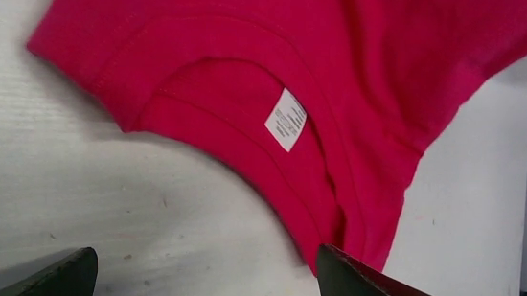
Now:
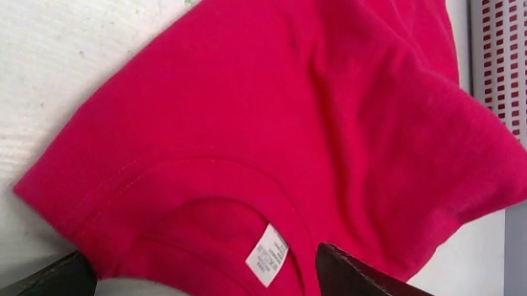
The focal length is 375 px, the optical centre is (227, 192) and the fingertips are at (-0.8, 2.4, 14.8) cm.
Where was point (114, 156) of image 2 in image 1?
[121, 8]
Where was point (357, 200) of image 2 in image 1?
[375, 64]
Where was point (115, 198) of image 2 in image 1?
[127, 49]
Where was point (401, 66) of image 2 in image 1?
out of view
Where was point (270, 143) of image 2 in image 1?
[280, 2]
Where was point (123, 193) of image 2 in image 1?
[134, 44]
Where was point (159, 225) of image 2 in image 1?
[175, 82]
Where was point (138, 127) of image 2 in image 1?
out of view
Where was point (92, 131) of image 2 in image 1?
out of view
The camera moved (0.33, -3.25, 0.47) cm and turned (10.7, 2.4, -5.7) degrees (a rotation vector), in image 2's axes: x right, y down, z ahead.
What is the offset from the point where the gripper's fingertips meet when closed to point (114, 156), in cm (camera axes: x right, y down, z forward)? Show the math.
Same point in image 1: (121, 8)
Lens distortion: small
Without the rotation = (121, 8) rotated by (-10.7, -2.4, 5.7) degrees = (126, 77)
Disparity in y = 77 - 156 = -79 px
Pixels from centre = 77 - 192 = -115 px
Depth = (focal length * move down - pixels from centre * move ahead) / disparity = (375 * (-3.25) - (-115) * 0.47) / (-79) = (-1218.75 - (-54.05)) / (-79) = -1164.7 / (-79) = 14.7 cm
Right of the camera = (x - centre x) * depth / focal length = (114 - 227) * 14.7 / 375 = -4.4 cm
Down from the camera = (y - centre y) * depth / focal length = (156 - 192) * 14.7 / 375 = -1.4 cm
From the fingertips = (right, down, depth) - fingertips = (-4.4, -1.4, 14.7) - (-0.8, 2.4, 14.8) = (-3.6, -3.8, -0.1) cm
Would the fingertips close on that exact spot? no
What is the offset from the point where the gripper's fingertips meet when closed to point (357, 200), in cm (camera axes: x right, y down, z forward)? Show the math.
Same point in image 1: (375, 64)
Lens distortion: small
Without the rotation = (375, 64) rotated by (-10.7, -2.4, 5.7) degrees = (359, 153)
Disparity in y = 153 - 200 = -47 px
Pixels from centre = 153 - 192 = -39 px
Depth = (focal length * move down - pixels from centre * move ahead) / disparity = (375 * (-3.25) - (-39) * 0.47) / (-47) = (-1218.75 - (-18.33)) / (-47) = -1200.42 / (-47) = 25.5 cm
Right of the camera = (x - centre x) * depth / focal length = (357 - 227) * 25.5 / 375 = 8.8 cm
Down from the camera = (y - centre y) * depth / focal length = (200 - 192) * 25.5 / 375 = 0.5 cm
From the fingertips = (right, down, depth) - fingertips = (8.8, 0.5, 25.5) - (-0.8, 2.4, 14.8) = (9.6, -1.9, 10.7) cm
Would the fingertips close on that exact spot? no
